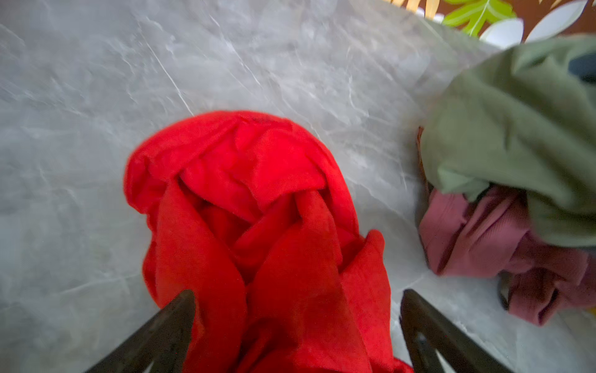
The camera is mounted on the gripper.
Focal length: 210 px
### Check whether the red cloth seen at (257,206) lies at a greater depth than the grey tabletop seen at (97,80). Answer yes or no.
no

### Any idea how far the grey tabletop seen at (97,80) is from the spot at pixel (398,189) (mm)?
369 mm

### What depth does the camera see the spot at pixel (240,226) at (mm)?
165 mm

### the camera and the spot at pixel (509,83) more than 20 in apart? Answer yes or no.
no

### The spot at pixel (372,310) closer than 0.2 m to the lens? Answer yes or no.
yes

